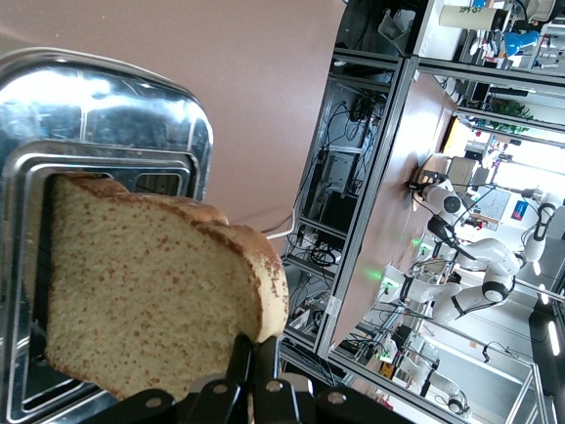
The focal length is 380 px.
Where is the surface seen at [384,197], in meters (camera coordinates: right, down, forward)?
(0.392, -0.054, 1.456)

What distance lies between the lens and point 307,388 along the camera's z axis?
0.406 ft

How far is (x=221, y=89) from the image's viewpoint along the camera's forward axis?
1.661 ft

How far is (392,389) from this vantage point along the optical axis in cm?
142.9

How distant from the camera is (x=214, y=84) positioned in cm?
49.3

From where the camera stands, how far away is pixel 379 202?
1.414m

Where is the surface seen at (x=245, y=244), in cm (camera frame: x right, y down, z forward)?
(-1.4, 1.3, 14.9)

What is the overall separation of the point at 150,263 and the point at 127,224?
2.0 cm

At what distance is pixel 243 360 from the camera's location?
0.136m

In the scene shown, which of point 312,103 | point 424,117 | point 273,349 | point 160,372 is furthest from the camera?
point 424,117

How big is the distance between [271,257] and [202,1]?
39.2 centimetres

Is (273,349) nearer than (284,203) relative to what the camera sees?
Yes

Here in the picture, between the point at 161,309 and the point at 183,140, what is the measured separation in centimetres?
11.1

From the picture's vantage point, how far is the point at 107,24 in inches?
13.77

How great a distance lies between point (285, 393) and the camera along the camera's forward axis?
0.112 meters

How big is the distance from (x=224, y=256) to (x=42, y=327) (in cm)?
11.9

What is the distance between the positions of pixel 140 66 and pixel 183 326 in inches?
12.71

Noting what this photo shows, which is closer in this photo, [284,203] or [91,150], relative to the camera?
[91,150]

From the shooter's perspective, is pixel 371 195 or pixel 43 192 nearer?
pixel 43 192

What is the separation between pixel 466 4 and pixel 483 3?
51 mm

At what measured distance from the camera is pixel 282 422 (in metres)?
0.091

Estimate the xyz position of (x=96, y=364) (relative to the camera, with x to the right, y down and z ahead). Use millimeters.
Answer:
(-93, 76, 185)

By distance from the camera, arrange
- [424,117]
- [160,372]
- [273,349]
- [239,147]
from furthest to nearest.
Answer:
[424,117]
[239,147]
[160,372]
[273,349]
